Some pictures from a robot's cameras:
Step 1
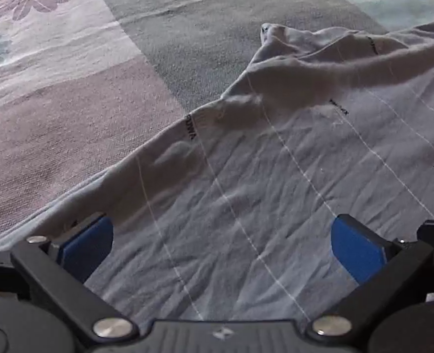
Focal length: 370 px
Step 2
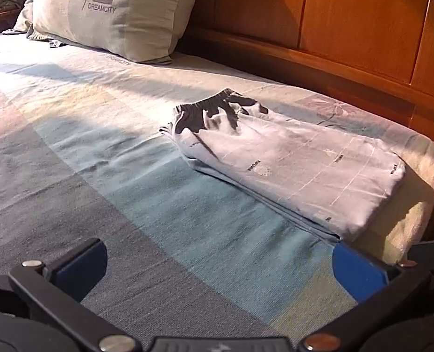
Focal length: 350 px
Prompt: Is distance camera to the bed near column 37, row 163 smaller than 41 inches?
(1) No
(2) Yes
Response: 2

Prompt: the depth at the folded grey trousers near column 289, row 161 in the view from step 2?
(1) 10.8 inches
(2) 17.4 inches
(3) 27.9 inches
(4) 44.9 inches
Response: 2

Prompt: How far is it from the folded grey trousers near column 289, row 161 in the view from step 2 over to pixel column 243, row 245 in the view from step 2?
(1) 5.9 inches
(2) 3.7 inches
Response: 1

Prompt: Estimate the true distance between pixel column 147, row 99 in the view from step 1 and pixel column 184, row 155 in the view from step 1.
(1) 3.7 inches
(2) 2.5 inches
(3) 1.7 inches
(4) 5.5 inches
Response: 2

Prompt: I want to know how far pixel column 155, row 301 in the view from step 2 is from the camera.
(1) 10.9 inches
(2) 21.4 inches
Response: 1

